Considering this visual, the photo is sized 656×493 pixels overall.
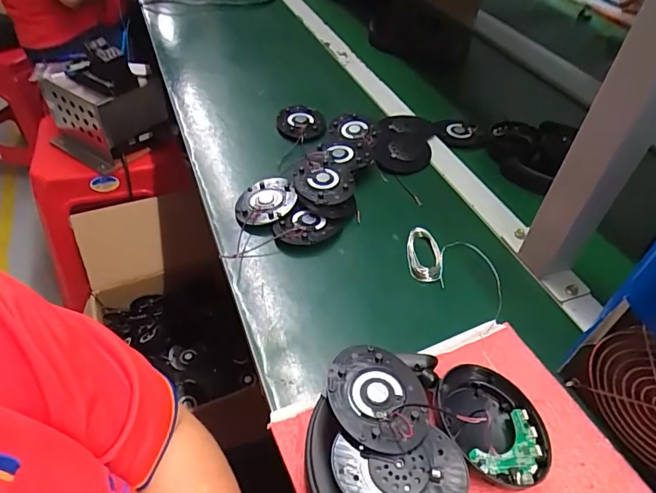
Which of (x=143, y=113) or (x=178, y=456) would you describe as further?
(x=143, y=113)

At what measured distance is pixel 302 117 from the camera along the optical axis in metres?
0.645

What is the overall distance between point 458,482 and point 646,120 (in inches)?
11.61

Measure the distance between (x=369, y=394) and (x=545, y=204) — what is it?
0.816ft

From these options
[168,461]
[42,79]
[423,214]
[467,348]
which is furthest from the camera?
[42,79]

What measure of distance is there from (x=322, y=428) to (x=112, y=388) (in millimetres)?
143

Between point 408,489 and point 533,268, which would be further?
point 533,268

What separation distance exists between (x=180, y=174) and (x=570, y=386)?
86.7 centimetres

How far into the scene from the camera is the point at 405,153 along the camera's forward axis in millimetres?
589

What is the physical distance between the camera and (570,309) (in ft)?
1.474

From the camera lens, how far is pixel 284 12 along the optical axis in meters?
0.885

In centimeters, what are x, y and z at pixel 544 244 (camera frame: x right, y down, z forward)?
(21.5, -0.2, 45.7)

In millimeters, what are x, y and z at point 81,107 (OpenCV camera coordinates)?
(-503, -283, 939)

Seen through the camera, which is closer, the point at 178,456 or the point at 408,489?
the point at 408,489

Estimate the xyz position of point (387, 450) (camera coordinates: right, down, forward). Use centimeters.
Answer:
(4.0, 13.8, 31.2)

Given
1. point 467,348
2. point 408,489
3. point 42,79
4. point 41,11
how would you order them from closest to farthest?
point 408,489 → point 467,348 → point 42,79 → point 41,11

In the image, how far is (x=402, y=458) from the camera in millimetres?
310

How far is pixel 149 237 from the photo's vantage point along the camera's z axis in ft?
3.365

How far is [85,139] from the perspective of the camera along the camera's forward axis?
1.019 m

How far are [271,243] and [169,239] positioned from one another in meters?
0.606

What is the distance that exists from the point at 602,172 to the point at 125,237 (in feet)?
3.115

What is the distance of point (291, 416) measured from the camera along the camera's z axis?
35.8 cm

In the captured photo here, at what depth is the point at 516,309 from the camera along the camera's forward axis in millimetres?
500
